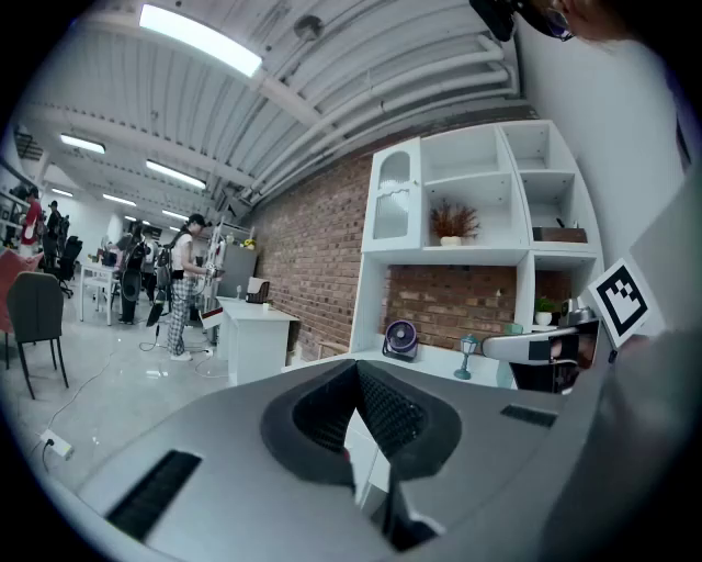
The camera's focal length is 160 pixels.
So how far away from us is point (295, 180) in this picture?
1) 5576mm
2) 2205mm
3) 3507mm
2
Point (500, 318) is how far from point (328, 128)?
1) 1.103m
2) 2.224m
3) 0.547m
2
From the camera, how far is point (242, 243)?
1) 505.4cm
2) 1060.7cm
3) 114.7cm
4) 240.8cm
4
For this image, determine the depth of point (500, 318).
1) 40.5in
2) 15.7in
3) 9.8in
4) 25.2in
4
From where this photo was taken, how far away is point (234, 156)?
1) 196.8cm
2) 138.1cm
1
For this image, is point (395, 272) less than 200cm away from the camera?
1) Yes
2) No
1
